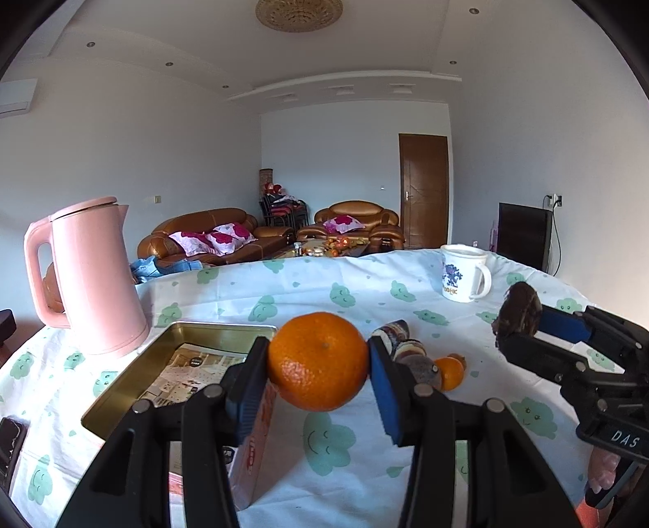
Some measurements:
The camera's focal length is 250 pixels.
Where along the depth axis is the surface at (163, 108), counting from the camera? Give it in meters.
The surface at (163, 108) sits about 2.171 m away.
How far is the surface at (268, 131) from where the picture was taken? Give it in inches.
It's 171.2 in away.
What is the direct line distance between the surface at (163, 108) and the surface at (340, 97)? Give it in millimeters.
Just about 2912 mm.
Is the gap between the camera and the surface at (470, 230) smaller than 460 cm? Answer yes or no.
Yes.
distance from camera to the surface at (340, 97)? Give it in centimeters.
Its depth is about 373.6 cm.
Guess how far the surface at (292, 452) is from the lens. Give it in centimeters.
15.9 cm.
